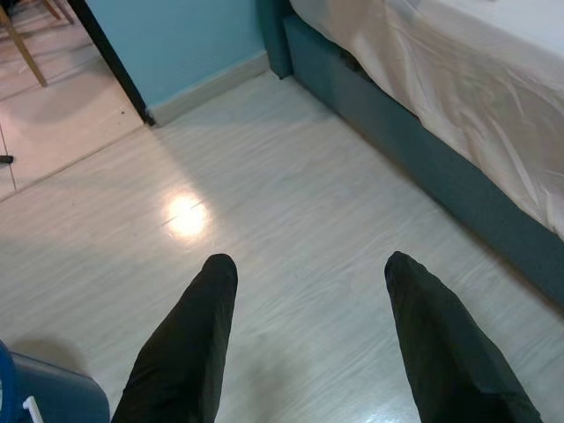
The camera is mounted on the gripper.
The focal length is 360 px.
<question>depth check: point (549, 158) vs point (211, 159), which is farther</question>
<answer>point (211, 159)</answer>
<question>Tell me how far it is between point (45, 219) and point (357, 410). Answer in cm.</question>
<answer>91.8 cm</answer>
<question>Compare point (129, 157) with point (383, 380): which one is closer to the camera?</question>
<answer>point (383, 380)</answer>
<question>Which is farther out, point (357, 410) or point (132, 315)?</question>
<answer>point (132, 315)</answer>
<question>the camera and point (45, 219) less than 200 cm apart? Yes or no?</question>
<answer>yes</answer>
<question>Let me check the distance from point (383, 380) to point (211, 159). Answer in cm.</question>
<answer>70.1 cm</answer>
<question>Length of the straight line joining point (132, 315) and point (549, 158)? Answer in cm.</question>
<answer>83.9 cm</answer>
